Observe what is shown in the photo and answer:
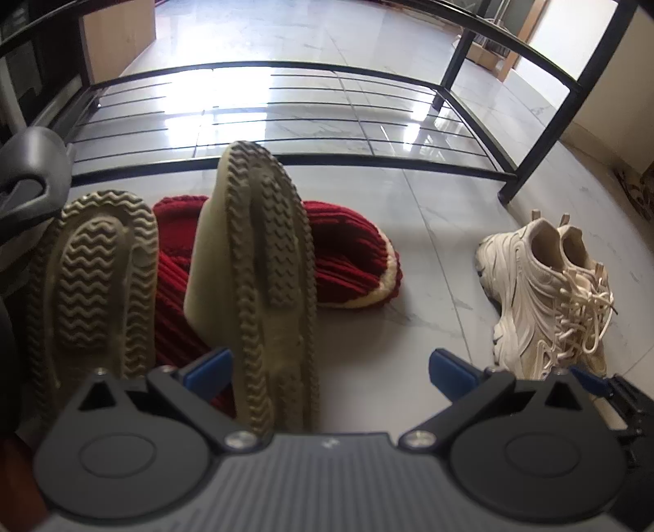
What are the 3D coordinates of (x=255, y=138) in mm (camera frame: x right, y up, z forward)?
(-105, 203, 394)

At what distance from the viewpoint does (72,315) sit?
0.15m

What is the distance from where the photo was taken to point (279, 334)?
19.6 cm

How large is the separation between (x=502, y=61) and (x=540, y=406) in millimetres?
1484

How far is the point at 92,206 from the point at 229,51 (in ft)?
2.21

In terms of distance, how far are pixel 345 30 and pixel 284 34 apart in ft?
0.91

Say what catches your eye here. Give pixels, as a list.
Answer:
- cardboard box (118, 36)
- black metal shoe rack (287, 159)

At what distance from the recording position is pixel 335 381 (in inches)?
10.05

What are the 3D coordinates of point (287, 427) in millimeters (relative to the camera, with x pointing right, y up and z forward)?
(-28, -102, 192)

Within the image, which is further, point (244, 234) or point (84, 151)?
point (84, 151)

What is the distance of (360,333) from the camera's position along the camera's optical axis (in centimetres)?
28.2

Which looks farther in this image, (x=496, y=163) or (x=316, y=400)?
(x=496, y=163)

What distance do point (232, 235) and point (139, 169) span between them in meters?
0.23

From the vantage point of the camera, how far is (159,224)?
28.6 cm

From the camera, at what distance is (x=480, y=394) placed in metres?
0.07

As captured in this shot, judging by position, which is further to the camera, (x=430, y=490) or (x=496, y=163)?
(x=496, y=163)

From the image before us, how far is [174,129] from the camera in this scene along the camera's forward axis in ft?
1.24

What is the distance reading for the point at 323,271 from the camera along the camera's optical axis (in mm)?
263
